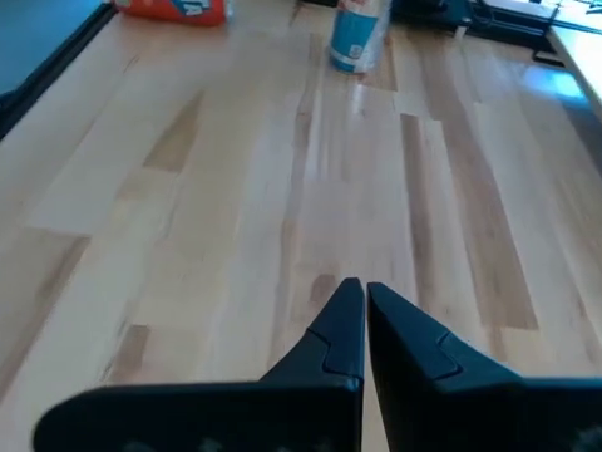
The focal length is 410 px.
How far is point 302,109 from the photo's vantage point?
1.291 ft

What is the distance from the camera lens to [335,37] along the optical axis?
42.8cm

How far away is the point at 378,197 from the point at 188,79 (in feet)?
0.721

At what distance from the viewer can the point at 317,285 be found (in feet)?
0.896

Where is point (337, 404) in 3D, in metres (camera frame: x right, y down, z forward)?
(0.003, 0.015, 0.034)

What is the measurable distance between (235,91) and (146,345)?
258 millimetres

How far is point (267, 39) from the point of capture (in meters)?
0.470

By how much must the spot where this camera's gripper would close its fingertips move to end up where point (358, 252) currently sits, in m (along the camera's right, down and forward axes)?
(0.022, 0.001, 0.186)

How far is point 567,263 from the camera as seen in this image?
0.310 meters

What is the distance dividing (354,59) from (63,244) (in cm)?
32.3

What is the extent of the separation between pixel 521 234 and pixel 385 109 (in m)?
0.181

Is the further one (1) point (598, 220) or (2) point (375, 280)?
(1) point (598, 220)

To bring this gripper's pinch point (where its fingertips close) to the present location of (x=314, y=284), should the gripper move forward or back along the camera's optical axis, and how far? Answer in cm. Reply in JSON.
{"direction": "forward", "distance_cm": 16.6}

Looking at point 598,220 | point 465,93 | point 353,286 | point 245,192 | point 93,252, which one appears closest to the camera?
point 353,286

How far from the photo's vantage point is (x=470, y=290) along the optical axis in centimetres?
28.4

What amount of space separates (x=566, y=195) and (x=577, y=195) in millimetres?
13

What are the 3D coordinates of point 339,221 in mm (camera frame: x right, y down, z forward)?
(30, -3, 310)

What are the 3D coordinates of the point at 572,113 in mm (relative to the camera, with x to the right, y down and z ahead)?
(325, -135, 458)

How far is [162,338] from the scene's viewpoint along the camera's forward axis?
0.240 m

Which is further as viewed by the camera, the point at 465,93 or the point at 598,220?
the point at 465,93

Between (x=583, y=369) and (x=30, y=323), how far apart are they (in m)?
0.341

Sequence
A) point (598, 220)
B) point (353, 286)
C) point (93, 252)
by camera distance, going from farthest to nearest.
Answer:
point (598, 220) > point (93, 252) > point (353, 286)

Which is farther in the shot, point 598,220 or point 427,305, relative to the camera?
point 598,220

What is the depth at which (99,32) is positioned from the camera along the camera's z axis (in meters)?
0.436

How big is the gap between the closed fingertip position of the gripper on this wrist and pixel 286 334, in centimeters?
15.1

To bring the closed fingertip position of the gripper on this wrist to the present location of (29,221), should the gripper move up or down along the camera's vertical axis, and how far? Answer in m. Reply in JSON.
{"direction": "up", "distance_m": 0.022}

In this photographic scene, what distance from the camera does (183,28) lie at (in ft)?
1.516
